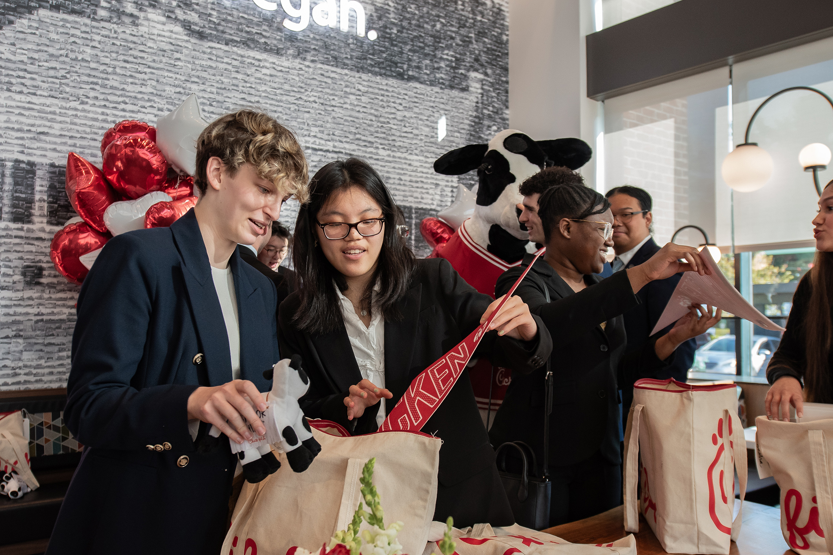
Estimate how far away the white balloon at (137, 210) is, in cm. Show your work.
Edge pixels: (103, 219), (172, 199)
Real size ≈ 35.1 cm
Apparent size = sqrt((172 - 103)^2 + (219 - 199)^2) = 72 px
Focal length ≈ 660 px
Distance = focal length * real size / apparent size = 660 * 35.1 / 72 = 321.8 cm
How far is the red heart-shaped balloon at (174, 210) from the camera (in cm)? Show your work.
Edge pixels: (145, 215), (195, 205)
Real size ≈ 25.0 cm
Apparent size = sqrt((195 - 145)^2 + (215 - 205)^2) = 51 px
Distance = focal length * real size / apparent size = 660 * 25.0 / 51 = 323.5 cm
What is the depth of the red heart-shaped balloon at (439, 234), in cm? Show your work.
Edge pixels: (421, 221), (447, 241)
Real size ≈ 22.0 cm
Apparent size = sqrt((447 - 421)^2 + (241 - 221)^2) = 33 px
Distance = focal length * real size / apparent size = 660 * 22.0 / 33 = 440.0 cm
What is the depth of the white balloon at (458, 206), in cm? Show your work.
Edge pixels: (475, 186), (448, 224)
Real size ≈ 30.8 cm
Apparent size = sqrt((475 - 448)^2 + (224 - 186)^2) = 47 px
Distance = focal length * real size / apparent size = 660 * 30.8 / 47 = 432.5 cm
